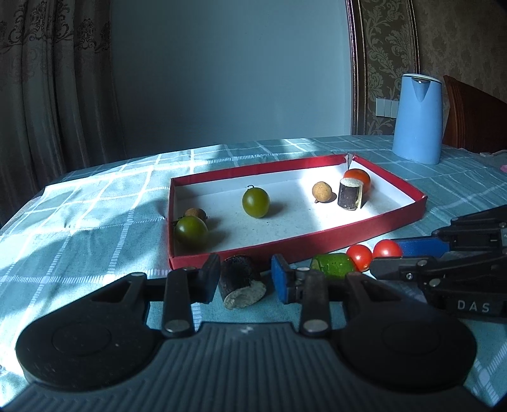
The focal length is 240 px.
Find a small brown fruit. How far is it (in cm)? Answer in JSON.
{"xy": [321, 190], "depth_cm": 30.3}
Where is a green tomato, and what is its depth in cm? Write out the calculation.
Location: (256, 199)
Opposite edges: (252, 216), (259, 188)
Size in pixels = sqrt((259 - 252)^2 + (216 - 188)^2) = 29 px
Physical size: about 3.4 cm
Distance = focal length * physical size / size in pixels = 240 * 3.4 / 29 = 28.1 cm
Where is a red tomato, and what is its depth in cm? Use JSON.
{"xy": [386, 248], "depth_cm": 16.2}
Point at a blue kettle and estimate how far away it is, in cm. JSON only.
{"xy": [418, 127], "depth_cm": 45.7}
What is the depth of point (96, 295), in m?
0.070
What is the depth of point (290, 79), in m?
1.016
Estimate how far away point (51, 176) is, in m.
0.636
